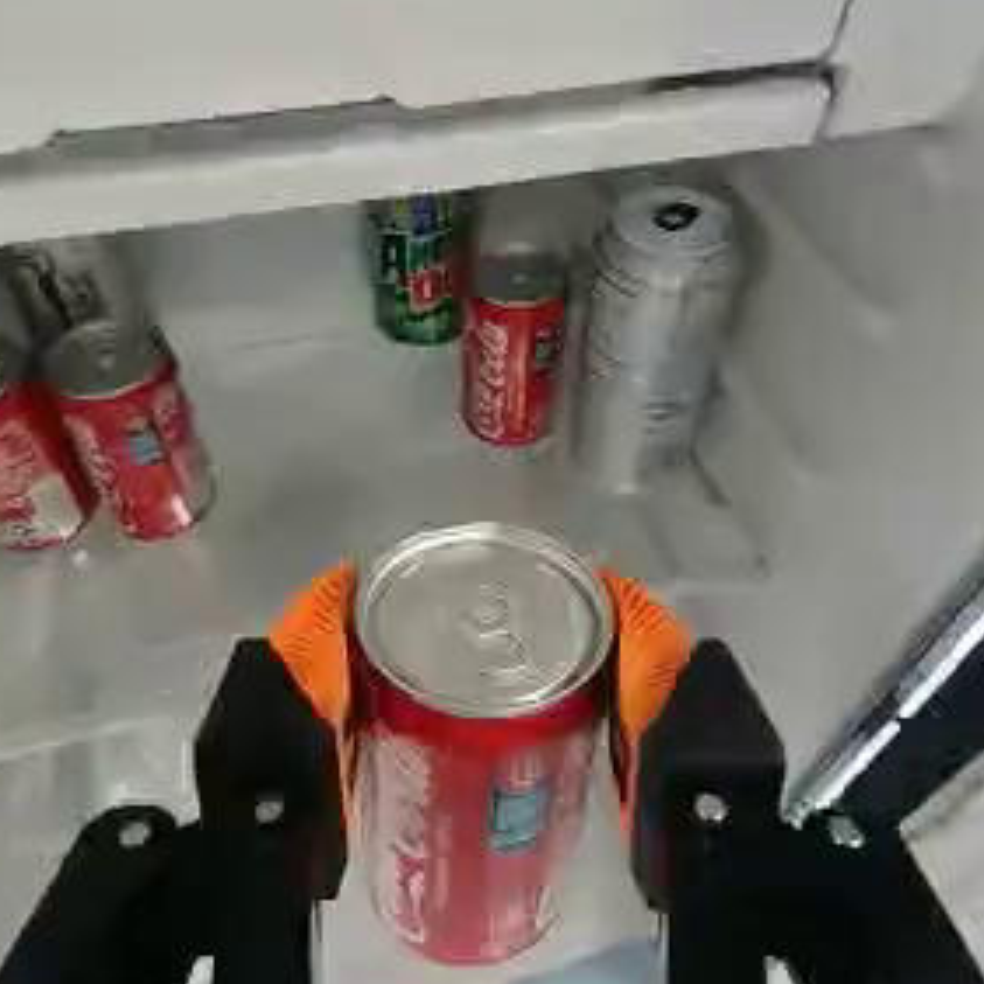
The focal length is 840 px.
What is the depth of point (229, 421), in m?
0.51
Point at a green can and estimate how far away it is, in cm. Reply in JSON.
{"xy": [418, 236], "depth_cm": 47.8}
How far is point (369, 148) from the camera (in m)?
0.22
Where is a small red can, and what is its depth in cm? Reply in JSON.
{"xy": [113, 376], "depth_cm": 37.0}
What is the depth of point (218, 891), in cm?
11.7
